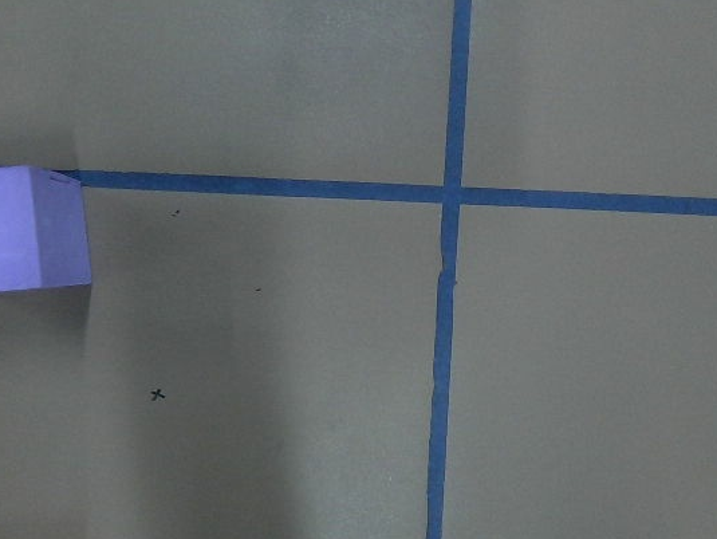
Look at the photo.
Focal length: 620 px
<question>I need to know: is the purple block nearer the camera than the spot at pixel (177,204) is?</question>
<answer>Yes</answer>
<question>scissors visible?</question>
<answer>No</answer>
<question>Let me check the distance from the spot at pixel (652,303) to the spot at pixel (696,467).</question>
<answer>10cm</answer>
